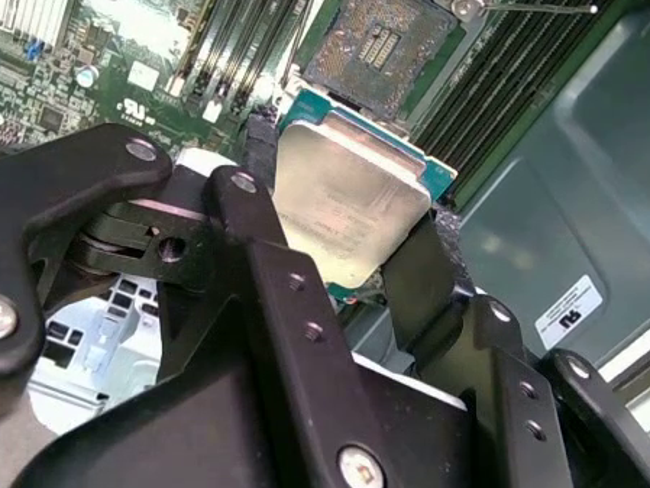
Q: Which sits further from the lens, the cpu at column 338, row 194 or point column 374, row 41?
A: Point column 374, row 41
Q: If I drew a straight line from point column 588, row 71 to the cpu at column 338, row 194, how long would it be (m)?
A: 0.187 metres
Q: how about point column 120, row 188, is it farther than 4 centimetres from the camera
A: Yes
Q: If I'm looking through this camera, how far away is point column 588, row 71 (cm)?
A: 27.8 centimetres
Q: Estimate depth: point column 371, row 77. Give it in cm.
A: 27.9 centimetres
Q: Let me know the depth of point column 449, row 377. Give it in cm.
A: 11.4 centimetres
